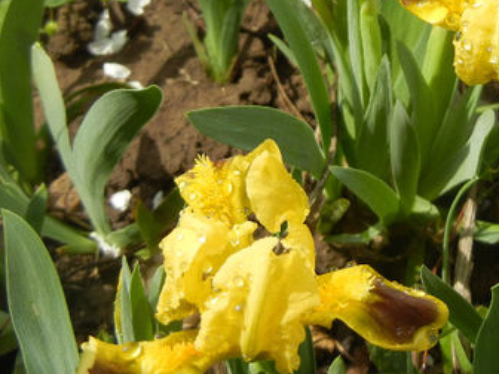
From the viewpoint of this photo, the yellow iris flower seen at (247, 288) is 7.0 inches away.
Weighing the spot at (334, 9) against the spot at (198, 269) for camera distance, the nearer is the spot at (198, 269).
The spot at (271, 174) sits 7.5 inches from the camera.
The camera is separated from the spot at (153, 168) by 12.4 inches.
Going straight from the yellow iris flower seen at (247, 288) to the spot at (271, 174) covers 0.8 inches.
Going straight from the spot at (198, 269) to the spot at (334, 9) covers 4.0 inches.
